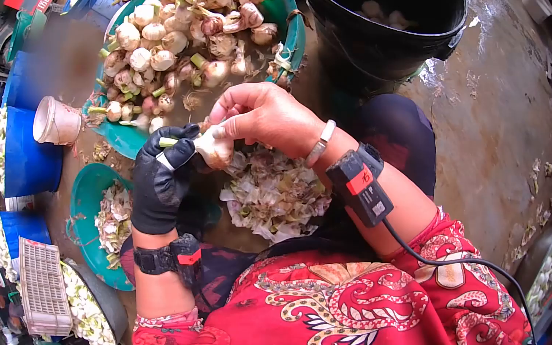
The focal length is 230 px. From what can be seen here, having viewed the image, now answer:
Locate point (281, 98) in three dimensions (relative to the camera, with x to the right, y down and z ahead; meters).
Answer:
(0.006, -0.074, 0.219)

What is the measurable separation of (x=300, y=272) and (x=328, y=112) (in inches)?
20.62

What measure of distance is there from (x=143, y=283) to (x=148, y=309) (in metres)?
0.04

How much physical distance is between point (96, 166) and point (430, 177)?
1.11m

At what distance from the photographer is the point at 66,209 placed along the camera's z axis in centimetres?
101.9

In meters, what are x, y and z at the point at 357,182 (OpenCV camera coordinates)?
(0.067, 0.009, 0.176)

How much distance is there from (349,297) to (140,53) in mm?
548

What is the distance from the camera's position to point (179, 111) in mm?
458

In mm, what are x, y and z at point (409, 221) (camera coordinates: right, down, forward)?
(145, 54, 209)

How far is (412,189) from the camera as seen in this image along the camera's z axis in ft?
0.72

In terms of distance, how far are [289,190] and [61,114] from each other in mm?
1262

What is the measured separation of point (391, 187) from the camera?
0.706 ft

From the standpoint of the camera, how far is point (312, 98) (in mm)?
681

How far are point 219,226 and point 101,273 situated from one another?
0.65 metres

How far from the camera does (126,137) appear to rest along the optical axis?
0.43m

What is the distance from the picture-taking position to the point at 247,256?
0.45 m

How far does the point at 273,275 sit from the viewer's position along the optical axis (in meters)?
0.26

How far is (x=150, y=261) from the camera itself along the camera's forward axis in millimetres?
234

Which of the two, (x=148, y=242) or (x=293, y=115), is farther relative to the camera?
(x=148, y=242)
